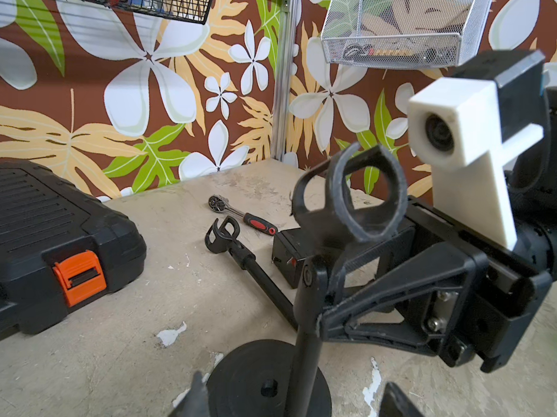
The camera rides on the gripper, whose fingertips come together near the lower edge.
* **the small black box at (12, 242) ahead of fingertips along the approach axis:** 17.1 cm
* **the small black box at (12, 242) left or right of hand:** left
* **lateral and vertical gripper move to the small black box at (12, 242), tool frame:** left by 26.9 cm and down by 3.0 cm
